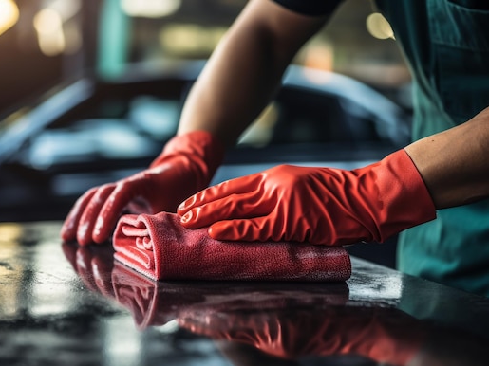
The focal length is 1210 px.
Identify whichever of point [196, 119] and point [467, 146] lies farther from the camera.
Point [196, 119] is farther.
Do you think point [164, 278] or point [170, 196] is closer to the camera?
Point [164, 278], it seems.
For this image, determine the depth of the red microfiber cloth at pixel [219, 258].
About 1055 mm from the camera.
